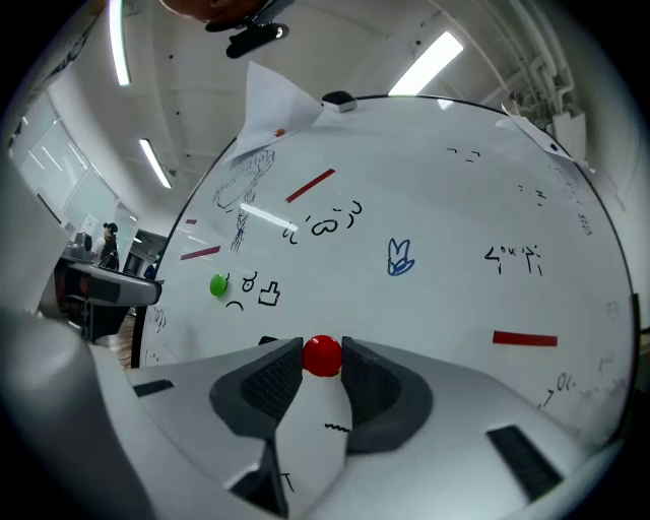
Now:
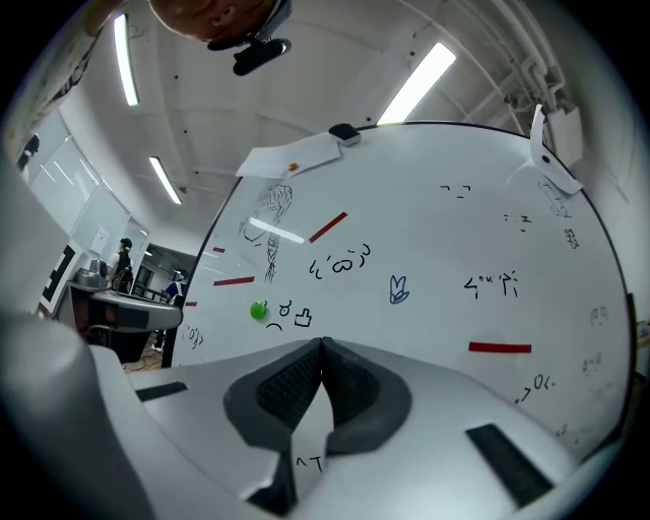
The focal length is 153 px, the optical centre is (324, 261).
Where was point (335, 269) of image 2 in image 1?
[315, 231]
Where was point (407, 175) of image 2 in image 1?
[408, 136]
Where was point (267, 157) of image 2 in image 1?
[253, 126]
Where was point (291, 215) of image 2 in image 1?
[270, 177]
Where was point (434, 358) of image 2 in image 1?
[448, 353]
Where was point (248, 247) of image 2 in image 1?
[219, 215]
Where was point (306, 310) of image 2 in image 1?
[273, 283]
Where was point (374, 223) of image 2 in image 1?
[367, 180]
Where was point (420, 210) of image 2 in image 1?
[424, 169]
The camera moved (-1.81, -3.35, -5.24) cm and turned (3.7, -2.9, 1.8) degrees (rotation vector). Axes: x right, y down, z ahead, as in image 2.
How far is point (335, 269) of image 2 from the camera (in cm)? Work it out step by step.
Same point in image 1: (315, 231)
Lens distortion: small
Without the rotation = (315, 231) rotated by (-3.7, 2.9, -1.8) degrees = (322, 241)
Parallax in y = 241 − 269 = -28 px
Pixels from centre = 241 − 261 = -20 px
Depth = (focal length × move down − pixels from centre × move ahead) ÷ parallax = (153 × (-3.35) − (-20) × (-5.24)) ÷ (-28) = (-512.55 − 104.8) ÷ (-28) = -617.35 ÷ (-28) = 22.0 cm
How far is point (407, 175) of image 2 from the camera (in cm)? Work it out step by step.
Same point in image 1: (408, 136)
Lens distortion: too large to triangulate
Depth by eye ≈ 25.6 cm
